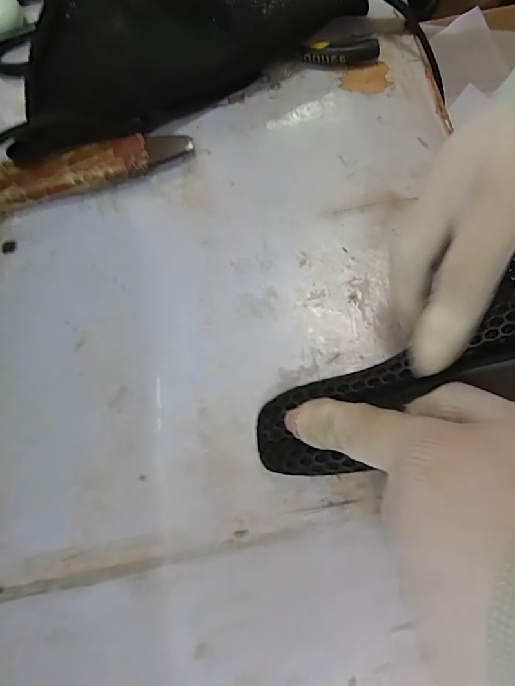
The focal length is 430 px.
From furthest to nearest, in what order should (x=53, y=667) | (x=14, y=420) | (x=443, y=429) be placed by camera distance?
(x=14, y=420)
(x=53, y=667)
(x=443, y=429)

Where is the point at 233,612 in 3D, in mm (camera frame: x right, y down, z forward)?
(-6, 126, 250)

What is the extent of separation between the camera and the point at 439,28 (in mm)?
606

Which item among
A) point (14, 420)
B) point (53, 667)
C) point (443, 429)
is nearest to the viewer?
point (443, 429)

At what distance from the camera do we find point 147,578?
0.855ft

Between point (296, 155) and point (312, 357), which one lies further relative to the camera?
point (296, 155)

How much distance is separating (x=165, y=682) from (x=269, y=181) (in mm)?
280

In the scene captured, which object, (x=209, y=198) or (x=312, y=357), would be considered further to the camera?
(x=209, y=198)

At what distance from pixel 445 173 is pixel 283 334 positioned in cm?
14.2

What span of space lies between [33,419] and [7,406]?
1.8 centimetres

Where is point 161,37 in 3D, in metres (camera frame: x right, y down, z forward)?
(-0.073, -0.235, 0.301)

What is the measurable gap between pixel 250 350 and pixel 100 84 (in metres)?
0.24

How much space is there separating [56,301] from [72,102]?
14.6 centimetres

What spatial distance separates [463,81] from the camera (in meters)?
0.73

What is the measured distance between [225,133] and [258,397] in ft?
0.66

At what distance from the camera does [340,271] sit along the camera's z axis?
0.27 meters

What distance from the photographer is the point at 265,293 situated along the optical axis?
0.28m

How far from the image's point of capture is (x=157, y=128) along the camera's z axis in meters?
0.32

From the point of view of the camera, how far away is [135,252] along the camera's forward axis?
30.6cm

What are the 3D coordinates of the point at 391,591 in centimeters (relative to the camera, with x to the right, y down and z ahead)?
(7.1, 11.8, 23.5)

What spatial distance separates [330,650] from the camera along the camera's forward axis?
0.24m

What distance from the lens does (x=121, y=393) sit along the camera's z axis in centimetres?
28.5

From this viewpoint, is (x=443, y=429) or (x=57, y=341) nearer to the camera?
(x=443, y=429)
